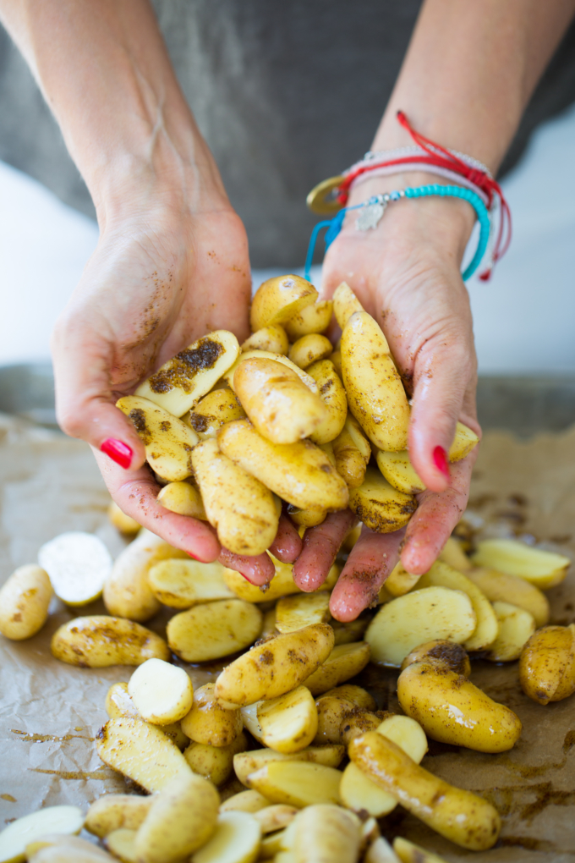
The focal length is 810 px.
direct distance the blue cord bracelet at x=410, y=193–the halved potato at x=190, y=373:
126 millimetres
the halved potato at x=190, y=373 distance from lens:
295 millimetres
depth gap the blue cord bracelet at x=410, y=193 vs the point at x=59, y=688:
46 millimetres
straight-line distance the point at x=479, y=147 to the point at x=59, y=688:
283 millimetres
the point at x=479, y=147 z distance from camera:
357 millimetres
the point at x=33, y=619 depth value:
313 millimetres
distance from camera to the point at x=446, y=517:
259 millimetres
